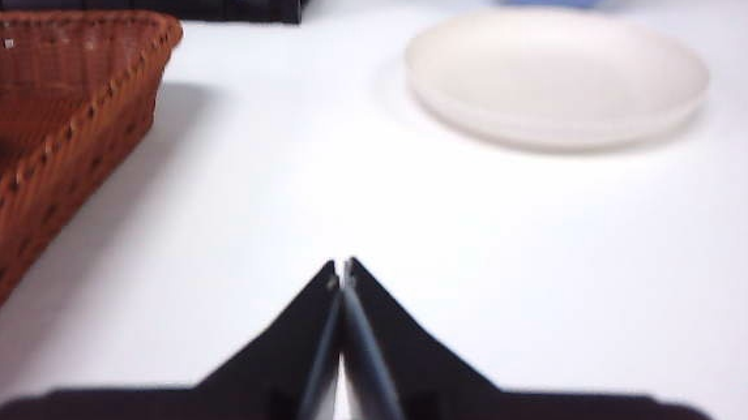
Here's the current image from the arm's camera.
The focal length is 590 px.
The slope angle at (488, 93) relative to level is 1°.
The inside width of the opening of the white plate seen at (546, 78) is 19.3 cm.
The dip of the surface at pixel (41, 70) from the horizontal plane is 73°.
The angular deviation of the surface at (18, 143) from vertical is 89°.
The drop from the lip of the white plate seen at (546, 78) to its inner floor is 2.5 cm.
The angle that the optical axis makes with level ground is 38°.
